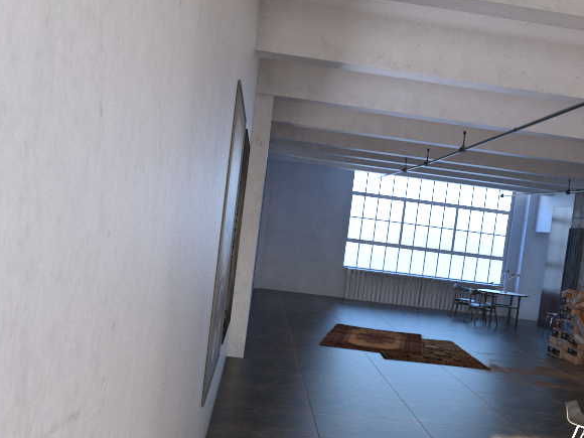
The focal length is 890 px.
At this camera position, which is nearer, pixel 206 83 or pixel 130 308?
pixel 130 308

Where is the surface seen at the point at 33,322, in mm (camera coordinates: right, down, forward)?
(-298, 121, 1053)

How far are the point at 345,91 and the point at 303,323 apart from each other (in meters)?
6.32

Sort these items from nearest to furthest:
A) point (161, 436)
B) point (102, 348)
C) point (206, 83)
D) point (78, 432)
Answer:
point (78, 432) < point (102, 348) < point (161, 436) < point (206, 83)

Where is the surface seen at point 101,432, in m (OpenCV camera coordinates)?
(-0.35, 0.39, 1.65)

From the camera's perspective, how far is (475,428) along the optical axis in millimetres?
8846

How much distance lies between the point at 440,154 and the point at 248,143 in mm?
8169

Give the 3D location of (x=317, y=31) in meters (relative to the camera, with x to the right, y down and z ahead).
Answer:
(0.26, -1.82, 8.90)

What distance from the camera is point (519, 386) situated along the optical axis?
12046mm

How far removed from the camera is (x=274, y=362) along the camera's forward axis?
38.4 ft

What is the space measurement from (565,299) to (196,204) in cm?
1436

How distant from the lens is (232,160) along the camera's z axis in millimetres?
6131

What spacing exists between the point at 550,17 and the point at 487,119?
573 centimetres

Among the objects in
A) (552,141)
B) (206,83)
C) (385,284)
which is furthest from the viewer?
(385,284)

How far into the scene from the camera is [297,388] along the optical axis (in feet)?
33.0

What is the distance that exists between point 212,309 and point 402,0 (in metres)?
2.52

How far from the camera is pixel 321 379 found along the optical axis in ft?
35.6

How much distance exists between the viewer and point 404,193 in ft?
82.4

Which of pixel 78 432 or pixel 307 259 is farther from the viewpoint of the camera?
pixel 307 259

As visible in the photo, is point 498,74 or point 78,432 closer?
point 78,432

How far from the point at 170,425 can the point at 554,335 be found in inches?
580

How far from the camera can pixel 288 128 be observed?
57.4 feet

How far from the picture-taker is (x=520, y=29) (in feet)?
28.4
